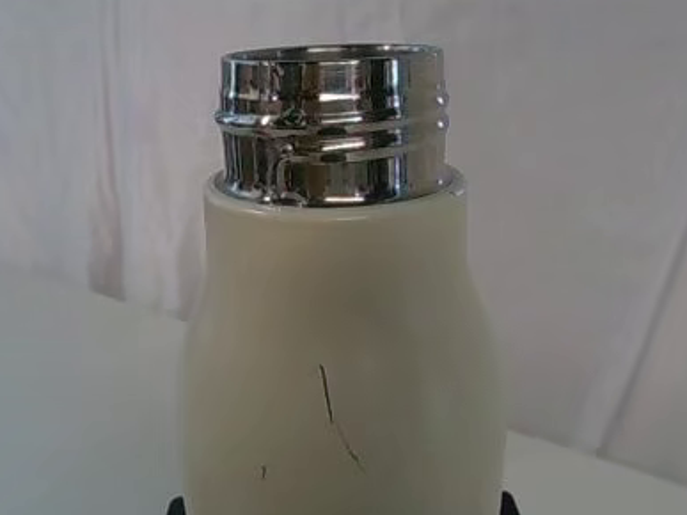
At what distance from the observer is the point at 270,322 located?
0.393 feet

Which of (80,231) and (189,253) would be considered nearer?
(189,253)

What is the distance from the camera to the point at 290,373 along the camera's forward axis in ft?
0.396

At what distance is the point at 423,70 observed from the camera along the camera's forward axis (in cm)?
11.7

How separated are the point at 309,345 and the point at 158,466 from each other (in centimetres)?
36.6

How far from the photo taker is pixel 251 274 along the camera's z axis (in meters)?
0.120

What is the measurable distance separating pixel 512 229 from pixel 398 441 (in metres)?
0.408

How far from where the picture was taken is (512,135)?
1.628ft

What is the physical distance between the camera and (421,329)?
0.122 m

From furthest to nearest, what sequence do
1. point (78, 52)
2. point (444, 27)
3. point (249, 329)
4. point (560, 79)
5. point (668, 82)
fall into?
point (78, 52) → point (444, 27) → point (560, 79) → point (668, 82) → point (249, 329)

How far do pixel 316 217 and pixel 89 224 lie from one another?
0.699m

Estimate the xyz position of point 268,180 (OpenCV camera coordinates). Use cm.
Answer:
(-1.3, -1.3, 11.7)

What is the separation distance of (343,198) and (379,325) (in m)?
0.022

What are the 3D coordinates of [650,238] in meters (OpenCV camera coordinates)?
(0.201, -0.012, 0.467)

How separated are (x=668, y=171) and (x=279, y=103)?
40.2 centimetres

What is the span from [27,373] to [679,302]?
486 millimetres

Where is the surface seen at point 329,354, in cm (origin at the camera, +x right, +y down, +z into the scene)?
(-0.3, 1.7, 11.9)

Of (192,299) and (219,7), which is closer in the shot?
(219,7)

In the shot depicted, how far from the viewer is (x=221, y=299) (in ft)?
0.413

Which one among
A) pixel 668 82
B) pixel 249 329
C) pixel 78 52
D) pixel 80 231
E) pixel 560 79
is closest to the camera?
pixel 249 329

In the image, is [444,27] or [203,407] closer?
[203,407]

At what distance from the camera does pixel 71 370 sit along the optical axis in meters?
0.555

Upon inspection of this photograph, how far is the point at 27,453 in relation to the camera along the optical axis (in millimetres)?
450
